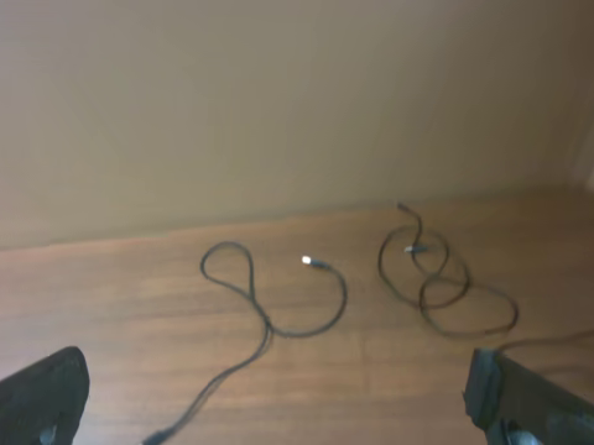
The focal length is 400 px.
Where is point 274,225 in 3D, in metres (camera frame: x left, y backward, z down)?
(0.044, -0.771, 0.006)

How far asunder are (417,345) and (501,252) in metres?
0.233

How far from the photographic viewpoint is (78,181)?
733 millimetres

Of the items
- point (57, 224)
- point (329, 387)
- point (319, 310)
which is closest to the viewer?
point (329, 387)

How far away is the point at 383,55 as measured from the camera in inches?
24.61

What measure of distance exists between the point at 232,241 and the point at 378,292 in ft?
0.938

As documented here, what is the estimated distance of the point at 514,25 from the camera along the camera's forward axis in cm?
60.3

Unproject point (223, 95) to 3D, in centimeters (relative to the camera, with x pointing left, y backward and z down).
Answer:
(12.1, -65.4, -20.8)

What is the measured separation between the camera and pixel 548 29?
60.7cm

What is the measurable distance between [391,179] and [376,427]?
44.1cm

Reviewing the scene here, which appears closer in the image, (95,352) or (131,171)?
(95,352)

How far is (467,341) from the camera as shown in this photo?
520 mm

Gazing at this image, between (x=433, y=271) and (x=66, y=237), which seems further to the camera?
(x=66, y=237)

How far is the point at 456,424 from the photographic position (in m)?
0.439

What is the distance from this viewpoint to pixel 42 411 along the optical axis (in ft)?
0.245

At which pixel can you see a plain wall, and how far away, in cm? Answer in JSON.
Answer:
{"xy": [264, 111], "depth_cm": 67.2}

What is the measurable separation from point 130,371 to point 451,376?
16.27 inches

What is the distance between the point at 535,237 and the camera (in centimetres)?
66.3
